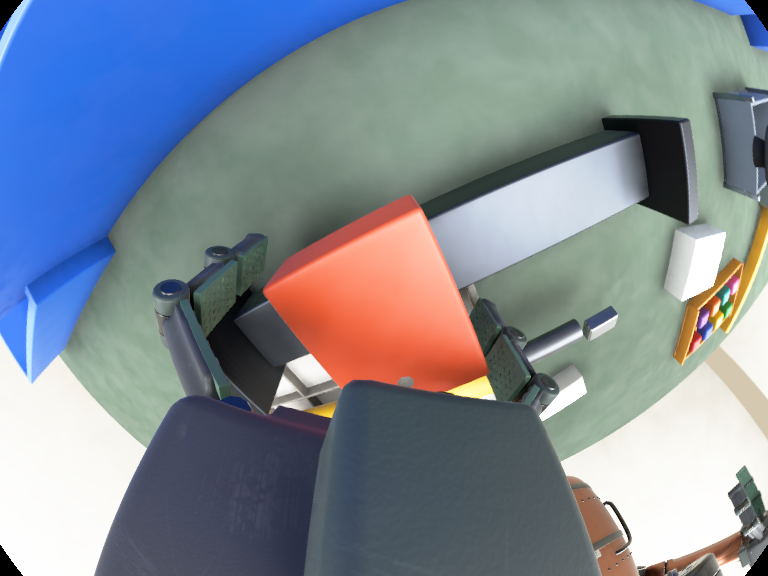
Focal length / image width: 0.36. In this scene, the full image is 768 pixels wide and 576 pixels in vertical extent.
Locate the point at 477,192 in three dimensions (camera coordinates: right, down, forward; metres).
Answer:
(0.052, -0.054, 0.144)

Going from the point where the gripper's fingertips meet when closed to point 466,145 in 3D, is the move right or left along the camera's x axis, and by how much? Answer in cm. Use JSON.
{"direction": "right", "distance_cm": 6.1}

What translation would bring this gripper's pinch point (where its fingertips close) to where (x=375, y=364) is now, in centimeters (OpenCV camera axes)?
(0.3, 3.7, -5.0)

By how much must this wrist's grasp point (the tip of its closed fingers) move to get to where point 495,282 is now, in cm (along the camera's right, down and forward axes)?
(9.5, -0.2, 3.6)

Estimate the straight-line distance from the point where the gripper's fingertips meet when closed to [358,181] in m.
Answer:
0.07

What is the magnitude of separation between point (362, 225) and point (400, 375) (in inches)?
2.75

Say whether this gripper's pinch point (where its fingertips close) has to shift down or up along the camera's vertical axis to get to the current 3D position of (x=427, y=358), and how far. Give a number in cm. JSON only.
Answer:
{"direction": "down", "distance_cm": 3.4}

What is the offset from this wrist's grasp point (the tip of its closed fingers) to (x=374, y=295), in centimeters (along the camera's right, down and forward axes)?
(0.3, 0.5, -6.7)

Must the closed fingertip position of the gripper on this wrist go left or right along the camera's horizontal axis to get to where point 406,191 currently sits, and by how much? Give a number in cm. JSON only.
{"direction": "right", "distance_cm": 2.2}

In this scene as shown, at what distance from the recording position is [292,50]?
0.409 ft

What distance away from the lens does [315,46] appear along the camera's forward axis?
0.418 ft

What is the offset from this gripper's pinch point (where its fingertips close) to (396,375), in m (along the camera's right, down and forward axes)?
(0.013, 0.043, -0.047)

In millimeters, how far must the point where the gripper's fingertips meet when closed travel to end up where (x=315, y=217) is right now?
62

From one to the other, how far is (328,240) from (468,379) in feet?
0.31

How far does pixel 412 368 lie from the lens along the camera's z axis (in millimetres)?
124

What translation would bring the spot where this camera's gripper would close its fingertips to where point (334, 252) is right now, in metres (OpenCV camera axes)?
(-0.011, -0.010, -0.075)

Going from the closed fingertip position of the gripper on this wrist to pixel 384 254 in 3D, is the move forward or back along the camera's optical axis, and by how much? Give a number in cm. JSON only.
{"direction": "back", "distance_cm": 7.4}

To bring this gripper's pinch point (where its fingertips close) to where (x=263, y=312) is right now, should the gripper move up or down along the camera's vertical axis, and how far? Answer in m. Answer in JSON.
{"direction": "down", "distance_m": 0.019}

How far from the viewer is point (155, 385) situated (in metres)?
0.27

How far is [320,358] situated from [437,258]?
0.07m
